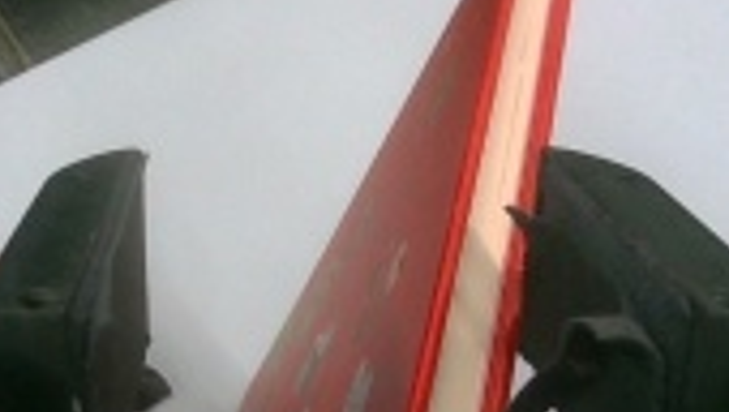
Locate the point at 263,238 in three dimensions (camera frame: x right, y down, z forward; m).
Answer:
(-0.045, 0.014, 0.406)

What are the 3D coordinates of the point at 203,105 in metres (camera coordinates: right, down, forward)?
(-0.081, -0.050, 0.457)

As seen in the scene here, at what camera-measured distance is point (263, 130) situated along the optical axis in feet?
1.458

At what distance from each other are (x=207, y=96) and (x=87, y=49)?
0.080 m

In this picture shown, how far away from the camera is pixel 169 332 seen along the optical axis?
381 mm

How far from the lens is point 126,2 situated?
1441mm

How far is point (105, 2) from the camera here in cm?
144.5

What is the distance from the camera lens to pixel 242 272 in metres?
0.397

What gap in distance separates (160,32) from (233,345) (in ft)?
0.644

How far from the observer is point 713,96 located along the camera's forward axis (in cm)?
44.7

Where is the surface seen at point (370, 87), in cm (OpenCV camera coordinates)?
(0.2, -5.8, 45.8)

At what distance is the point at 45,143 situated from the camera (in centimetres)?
44.6

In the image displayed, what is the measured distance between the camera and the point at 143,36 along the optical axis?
489 millimetres

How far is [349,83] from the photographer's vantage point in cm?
46.1
